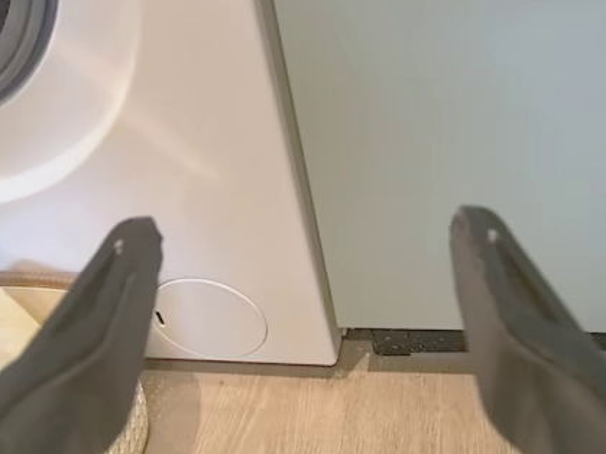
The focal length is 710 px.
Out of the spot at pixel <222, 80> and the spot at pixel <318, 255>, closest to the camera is the spot at pixel <222, 80>.
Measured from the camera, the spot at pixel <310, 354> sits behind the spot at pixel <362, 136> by 7.0 in.
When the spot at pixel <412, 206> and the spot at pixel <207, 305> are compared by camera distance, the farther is the spot at pixel <207, 305>.
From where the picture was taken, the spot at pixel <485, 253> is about 3.5 in away.
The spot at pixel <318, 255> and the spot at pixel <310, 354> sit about 4.9 in from each other.
